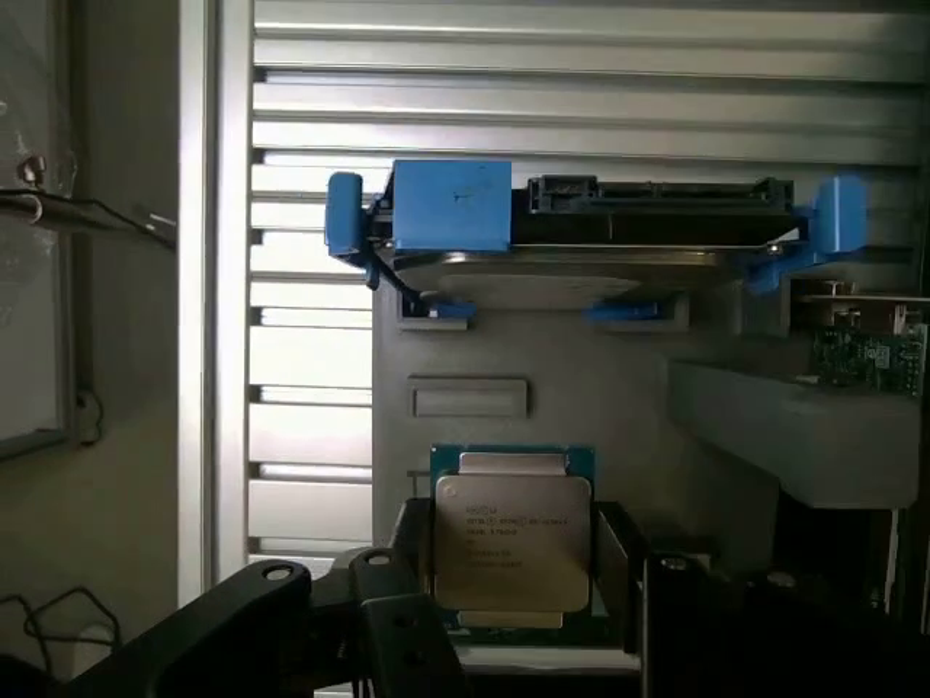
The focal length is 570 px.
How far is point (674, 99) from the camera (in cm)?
27.7
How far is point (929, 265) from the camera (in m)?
0.26
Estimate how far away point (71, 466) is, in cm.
113.3
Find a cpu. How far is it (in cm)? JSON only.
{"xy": [512, 543], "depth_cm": 14.6}
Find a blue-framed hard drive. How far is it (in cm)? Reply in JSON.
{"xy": [583, 220], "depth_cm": 12.9}
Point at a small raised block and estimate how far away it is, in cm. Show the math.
Location: (470, 394)
Endpoints: (411, 396), (529, 396)
Span in the image = 529 - 411 = 118 px
Physical span ≈ 5.6 cm
Depth = focal length · physical span / span in the image = 570 · 5.6 / 118 = 27.1 cm
